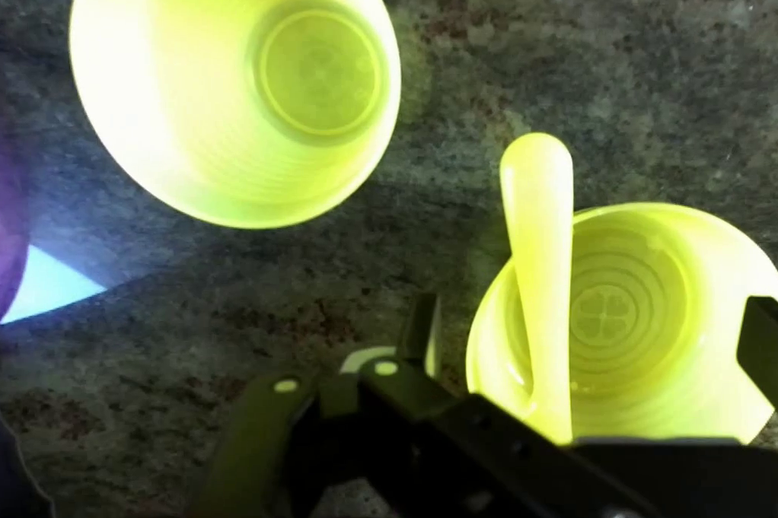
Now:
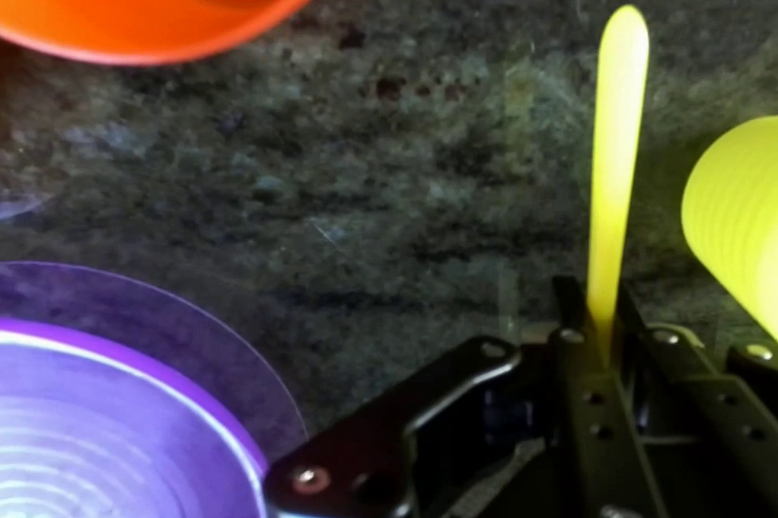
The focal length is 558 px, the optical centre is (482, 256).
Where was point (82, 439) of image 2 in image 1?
out of view
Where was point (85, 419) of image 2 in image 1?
out of view
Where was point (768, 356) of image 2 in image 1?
on the gripper
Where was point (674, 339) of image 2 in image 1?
on the gripper
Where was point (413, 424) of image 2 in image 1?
on the gripper
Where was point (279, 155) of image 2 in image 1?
out of view
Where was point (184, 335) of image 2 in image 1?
out of view
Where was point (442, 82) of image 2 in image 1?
out of view
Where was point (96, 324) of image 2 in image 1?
out of view
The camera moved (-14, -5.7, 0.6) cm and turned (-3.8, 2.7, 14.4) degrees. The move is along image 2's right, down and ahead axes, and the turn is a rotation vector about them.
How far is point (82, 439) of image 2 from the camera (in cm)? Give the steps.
Match in image 1: out of view, so can't triangulate
Depth: about 18.7 cm
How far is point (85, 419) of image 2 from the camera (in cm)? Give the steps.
Match in image 1: out of view, so can't triangulate
Depth: about 18.5 cm
